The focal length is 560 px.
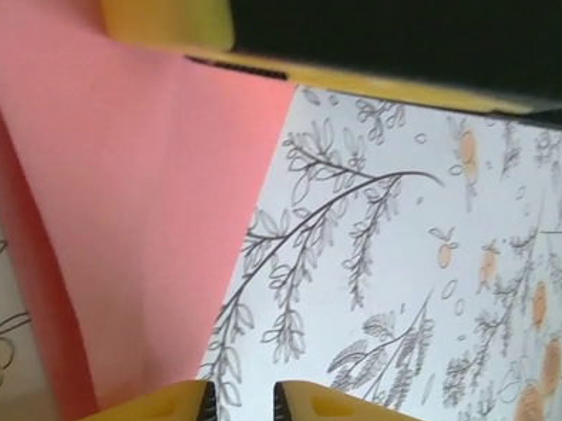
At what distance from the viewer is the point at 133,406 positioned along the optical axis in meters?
0.08

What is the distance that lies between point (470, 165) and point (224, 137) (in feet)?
0.41

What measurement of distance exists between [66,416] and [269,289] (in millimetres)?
52

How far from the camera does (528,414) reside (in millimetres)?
261

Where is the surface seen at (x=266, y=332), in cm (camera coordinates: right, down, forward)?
(-0.3, 2.7, 12.5)

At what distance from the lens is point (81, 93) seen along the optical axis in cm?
8.8

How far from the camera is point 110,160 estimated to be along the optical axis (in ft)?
0.30

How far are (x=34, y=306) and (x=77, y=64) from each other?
3.9 cm

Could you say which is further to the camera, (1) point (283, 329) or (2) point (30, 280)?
(1) point (283, 329)

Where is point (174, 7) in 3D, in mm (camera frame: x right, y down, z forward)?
(-12, -23, 61)

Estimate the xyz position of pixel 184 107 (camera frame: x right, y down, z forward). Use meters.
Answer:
(-0.019, -0.020, 0.105)

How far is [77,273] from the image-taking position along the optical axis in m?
0.09

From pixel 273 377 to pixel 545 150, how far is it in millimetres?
210

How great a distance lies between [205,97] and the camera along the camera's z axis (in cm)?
10.9

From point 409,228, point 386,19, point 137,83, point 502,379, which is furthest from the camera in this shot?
point 502,379

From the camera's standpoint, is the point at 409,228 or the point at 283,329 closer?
the point at 283,329

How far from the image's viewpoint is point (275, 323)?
0.13 metres

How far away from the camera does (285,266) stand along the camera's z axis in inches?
5.09

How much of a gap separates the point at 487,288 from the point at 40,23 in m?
0.19

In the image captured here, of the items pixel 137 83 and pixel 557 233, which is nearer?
pixel 137 83

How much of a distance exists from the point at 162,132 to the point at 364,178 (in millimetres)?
70

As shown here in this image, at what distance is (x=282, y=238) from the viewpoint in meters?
0.13

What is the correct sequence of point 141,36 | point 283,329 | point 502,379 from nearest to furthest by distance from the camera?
1. point 141,36
2. point 283,329
3. point 502,379
